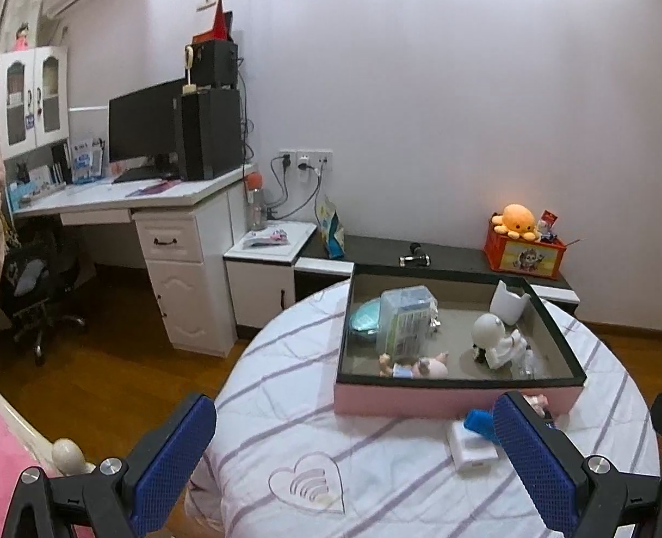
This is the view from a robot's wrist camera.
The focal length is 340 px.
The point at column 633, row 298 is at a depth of 1360 mm.
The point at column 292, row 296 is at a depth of 1350 mm.
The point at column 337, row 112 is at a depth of 1354 mm.
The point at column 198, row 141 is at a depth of 1180 mm.
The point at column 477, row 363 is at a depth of 384 mm.
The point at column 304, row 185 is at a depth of 1521 mm.
